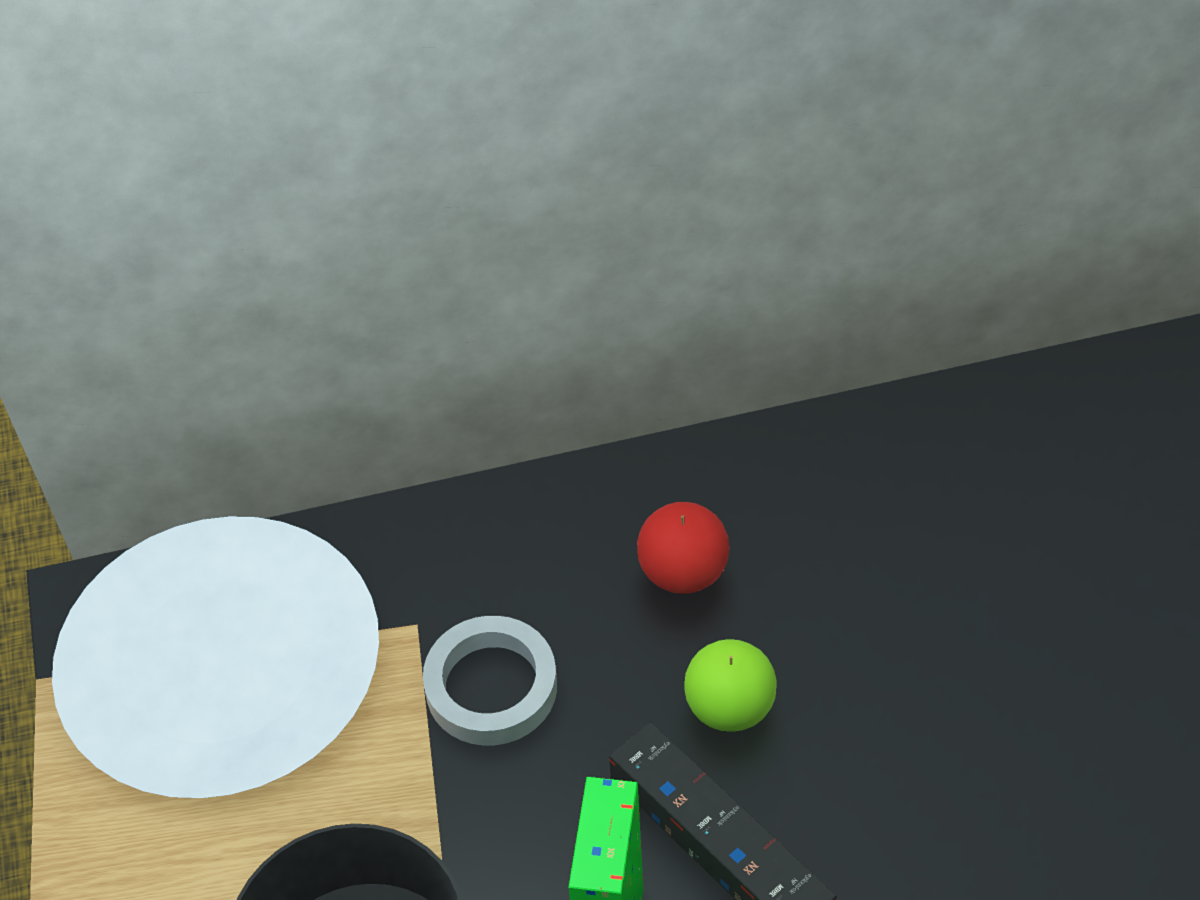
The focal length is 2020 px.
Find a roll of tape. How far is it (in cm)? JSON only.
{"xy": [504, 720], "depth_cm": 160.2}
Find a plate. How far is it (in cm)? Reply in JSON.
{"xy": [215, 657], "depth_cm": 167.1}
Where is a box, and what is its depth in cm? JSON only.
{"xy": [608, 843], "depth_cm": 136.9}
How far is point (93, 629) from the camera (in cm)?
168.1
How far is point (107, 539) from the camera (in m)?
2.059
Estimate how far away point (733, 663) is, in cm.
157.5
